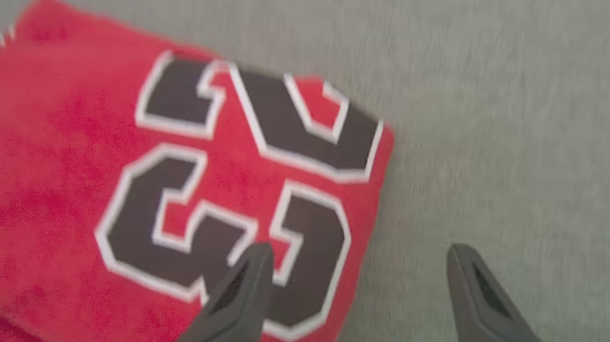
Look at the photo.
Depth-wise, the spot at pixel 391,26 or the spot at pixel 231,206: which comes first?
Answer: I'd say the spot at pixel 231,206.
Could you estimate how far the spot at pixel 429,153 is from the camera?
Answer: Looks like 181 mm.
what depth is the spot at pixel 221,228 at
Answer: That's 131 mm.
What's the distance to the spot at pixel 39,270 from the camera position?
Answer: Looks like 137 mm.
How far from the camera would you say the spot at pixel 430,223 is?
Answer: Looks like 170 mm.
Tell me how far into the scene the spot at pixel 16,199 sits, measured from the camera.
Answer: 145 mm, roughly.
